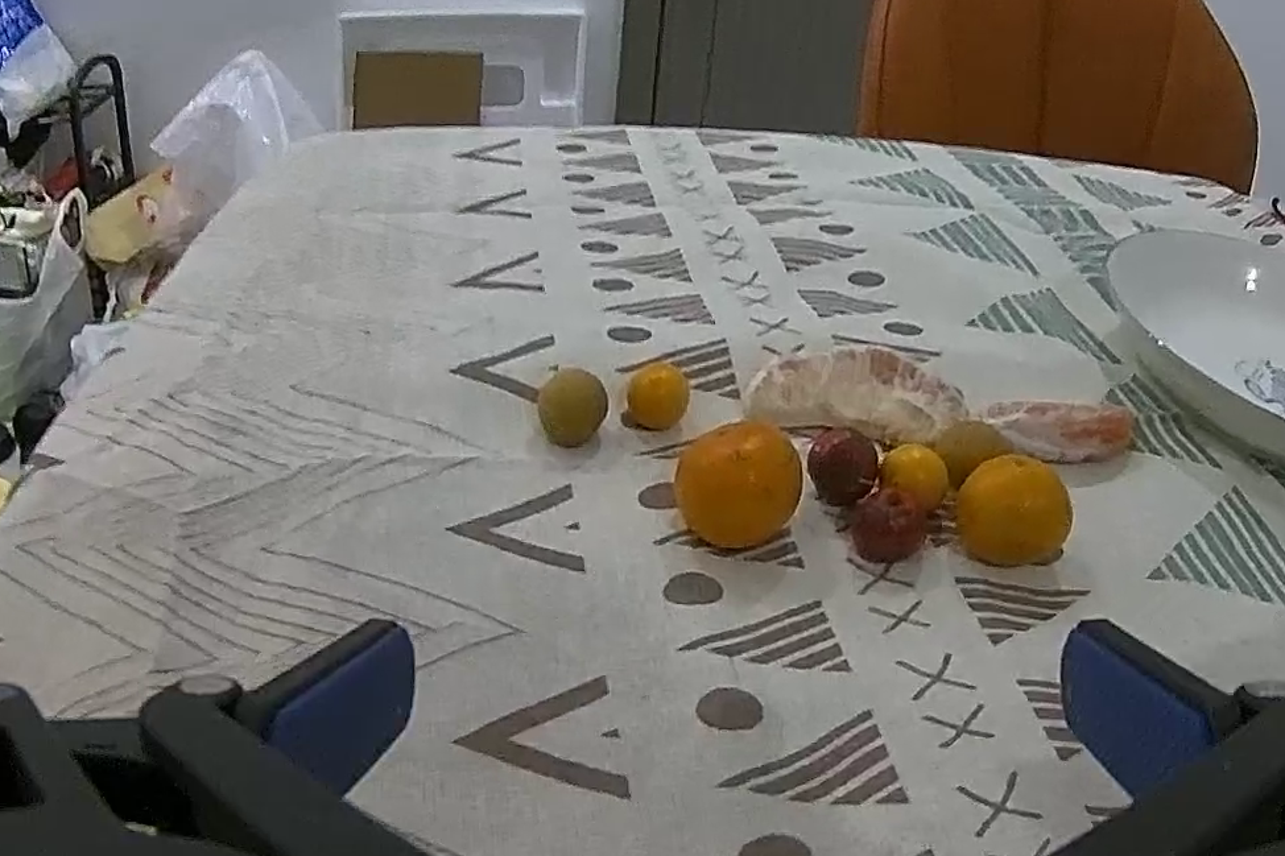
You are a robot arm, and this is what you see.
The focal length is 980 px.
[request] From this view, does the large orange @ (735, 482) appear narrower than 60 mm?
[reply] yes
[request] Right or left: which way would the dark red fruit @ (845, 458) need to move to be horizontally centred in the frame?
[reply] left
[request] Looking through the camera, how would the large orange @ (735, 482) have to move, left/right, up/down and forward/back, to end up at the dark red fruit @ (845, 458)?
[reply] right 37 mm, then up 5 mm, then forward 29 mm
